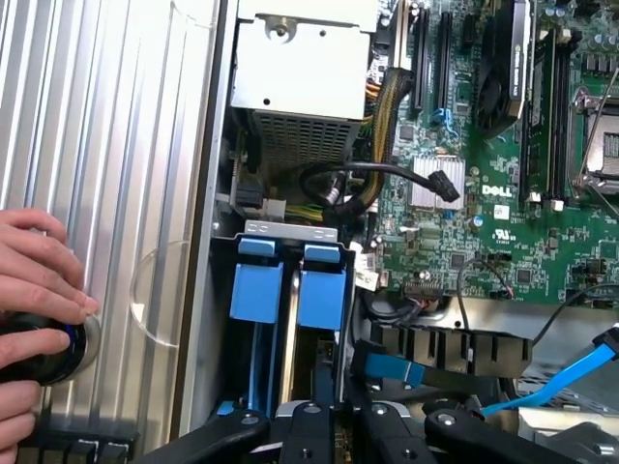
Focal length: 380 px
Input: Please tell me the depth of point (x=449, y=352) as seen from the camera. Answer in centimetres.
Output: roughly 24.5 cm
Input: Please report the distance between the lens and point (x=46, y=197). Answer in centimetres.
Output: roughly 34.2 cm
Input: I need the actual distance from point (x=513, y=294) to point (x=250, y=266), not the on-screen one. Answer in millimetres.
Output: roughly 232 mm
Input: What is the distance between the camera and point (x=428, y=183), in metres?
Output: roughly 0.251 m
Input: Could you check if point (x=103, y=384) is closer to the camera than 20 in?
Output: yes
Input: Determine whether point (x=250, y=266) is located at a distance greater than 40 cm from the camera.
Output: no
